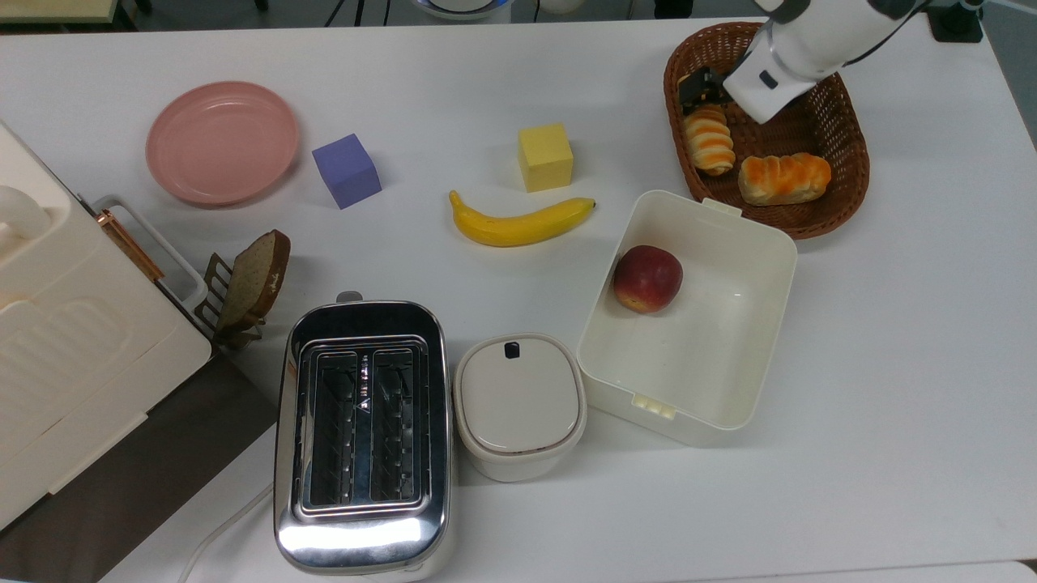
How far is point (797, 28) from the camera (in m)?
0.710
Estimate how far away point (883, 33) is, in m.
0.655
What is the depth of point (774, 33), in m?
0.750
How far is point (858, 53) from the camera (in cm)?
68.9
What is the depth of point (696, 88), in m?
0.874
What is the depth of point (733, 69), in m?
0.851
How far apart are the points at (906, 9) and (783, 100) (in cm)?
14.8
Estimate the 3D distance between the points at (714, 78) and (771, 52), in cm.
11.0
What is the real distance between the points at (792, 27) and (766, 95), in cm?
7.2
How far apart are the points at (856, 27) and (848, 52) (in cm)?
3.8
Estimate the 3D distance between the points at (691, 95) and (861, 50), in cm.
23.2
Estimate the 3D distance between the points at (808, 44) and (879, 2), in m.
0.085
